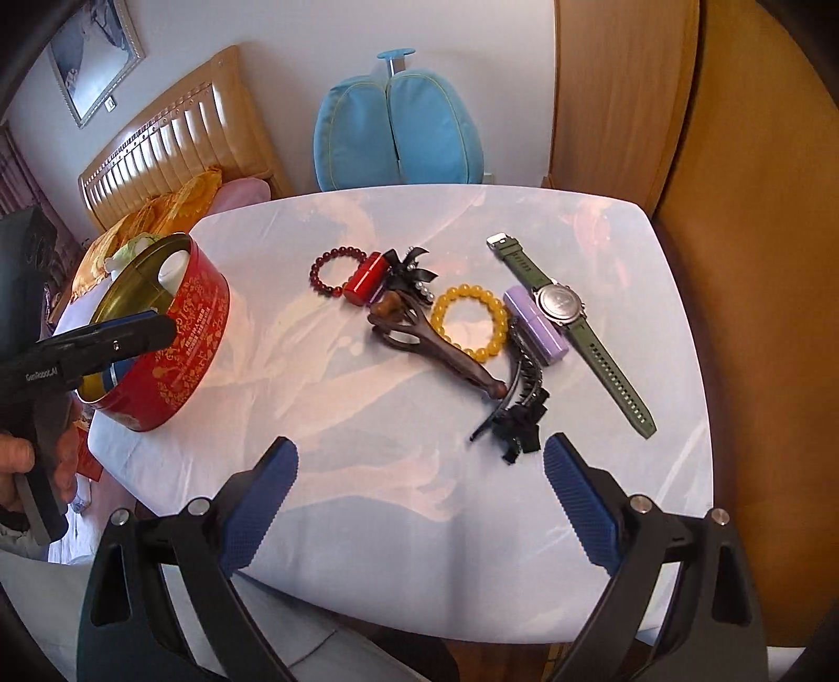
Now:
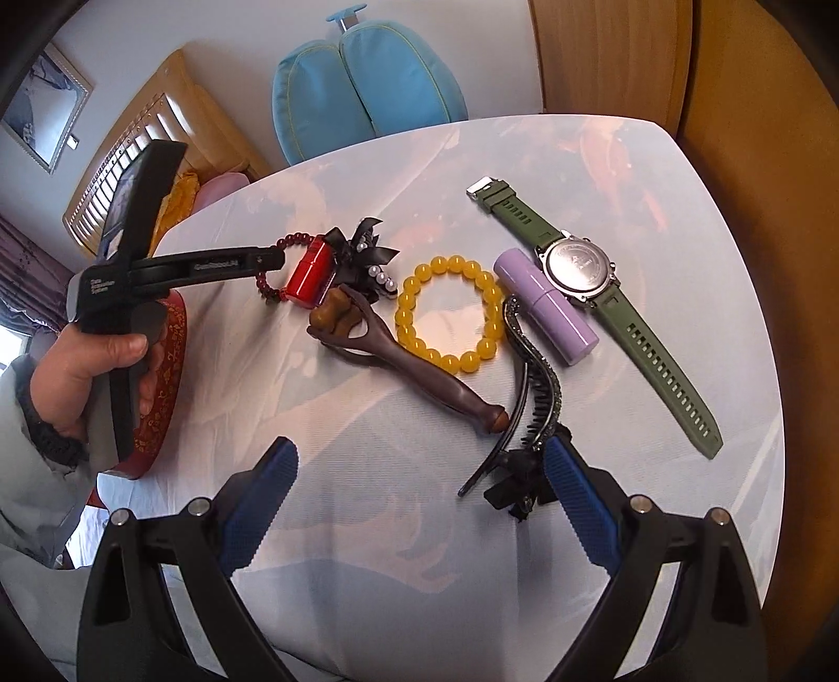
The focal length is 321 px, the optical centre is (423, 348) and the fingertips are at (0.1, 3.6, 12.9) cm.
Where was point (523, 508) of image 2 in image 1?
[515, 452]
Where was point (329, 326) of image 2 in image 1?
[385, 316]
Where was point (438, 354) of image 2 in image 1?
[460, 347]
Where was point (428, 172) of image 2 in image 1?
[459, 221]
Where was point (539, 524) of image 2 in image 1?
[524, 469]
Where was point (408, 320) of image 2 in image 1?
[440, 323]
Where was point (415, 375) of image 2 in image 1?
[448, 356]
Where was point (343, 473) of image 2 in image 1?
[378, 427]
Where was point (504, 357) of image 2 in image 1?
[504, 355]
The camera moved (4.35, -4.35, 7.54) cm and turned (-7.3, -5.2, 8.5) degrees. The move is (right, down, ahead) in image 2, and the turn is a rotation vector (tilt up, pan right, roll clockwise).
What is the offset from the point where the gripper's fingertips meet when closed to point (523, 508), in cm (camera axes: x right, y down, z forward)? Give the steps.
Match in image 1: (515, 452)
Lens distortion: too large to triangulate
Depth ≈ 13.3 cm
Right of the camera ≈ 4.7 cm
Down from the camera ≈ 7.5 cm
From the fingertips = (right, down, depth) − fingertips = (4.7, 7.5, 13.3) − (0.1, 3.6, 12.9) = (4.6, 3.9, 0.4) cm
Would the fingertips close on that exact spot? no
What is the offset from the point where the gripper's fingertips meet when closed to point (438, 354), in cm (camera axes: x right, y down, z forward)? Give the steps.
Match in image 1: (460, 347)
Lens distortion: small
With the camera's turn undone = (460, 347) rotated by (7.3, 5.2, -8.5) degrees = (487, 298)
Parallax in y = 298 − 354 = -56 px
Pixels from centre = 298 − 348 = -50 px
Depth = (focal length × move down − pixels from centre × move ahead) ÷ parallax = (321 × (-4.35) − (-50) × 7.54) ÷ (-56) = (-1396.35 − (-377)) ÷ (-56) = -1019.35 ÷ (-56) = 18.2 cm
Right of the camera = (x − centre x) × depth ÷ focal length = (438 − 423) × 18.2 ÷ 321 = 0.9 cm
Down from the camera = (y − centre y) × depth ÷ focal length = (354 − 348) × 18.2 ÷ 321 = 0.3 cm
From the fingertips = (right, down, depth) − fingertips = (0.9, 0.3, 18.2) − (0.1, 3.6, 12.9) = (0.8, -3.3, 5.3) cm
Would the fingertips close on that exact spot? no
